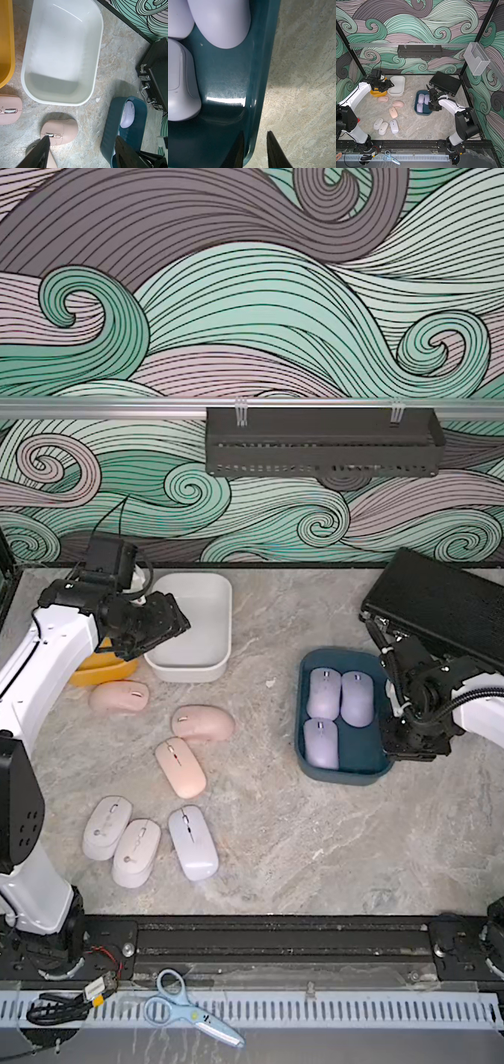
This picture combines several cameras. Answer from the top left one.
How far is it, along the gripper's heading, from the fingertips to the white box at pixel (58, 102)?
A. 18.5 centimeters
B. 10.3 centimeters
B. 10.3 centimeters
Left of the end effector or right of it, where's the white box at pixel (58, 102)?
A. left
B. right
A. left
